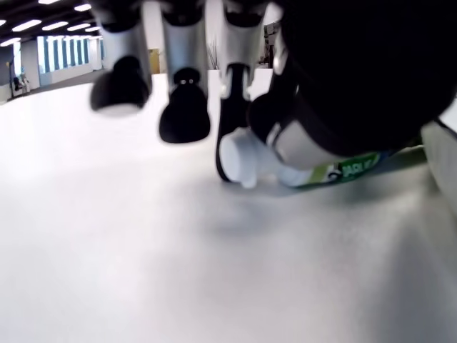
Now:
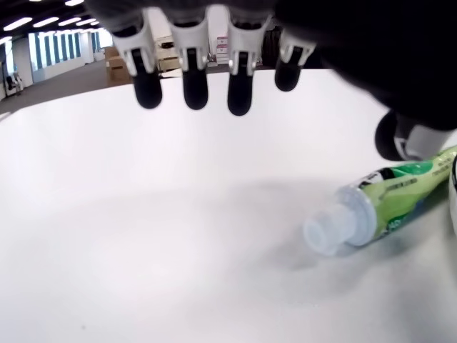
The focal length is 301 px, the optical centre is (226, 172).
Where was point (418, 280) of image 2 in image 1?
[384, 233]
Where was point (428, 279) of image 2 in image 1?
[401, 234]
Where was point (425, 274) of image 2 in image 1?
[397, 227]
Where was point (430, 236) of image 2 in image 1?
[406, 189]
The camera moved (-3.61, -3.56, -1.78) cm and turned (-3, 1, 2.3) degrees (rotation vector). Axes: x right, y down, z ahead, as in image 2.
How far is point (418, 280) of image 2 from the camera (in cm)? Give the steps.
Same point in image 1: (384, 233)
Lens distortion: too large to triangulate
Estimated depth ~ 10.3 cm
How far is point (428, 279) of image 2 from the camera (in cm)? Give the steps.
Same point in image 1: (401, 234)
Lens distortion: too large to triangulate
Estimated depth ~ 10.2 cm
